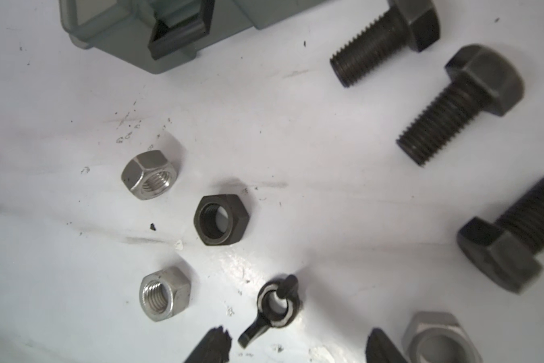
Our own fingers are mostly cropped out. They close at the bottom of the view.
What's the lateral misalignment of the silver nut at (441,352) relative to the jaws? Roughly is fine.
6 centimeters right
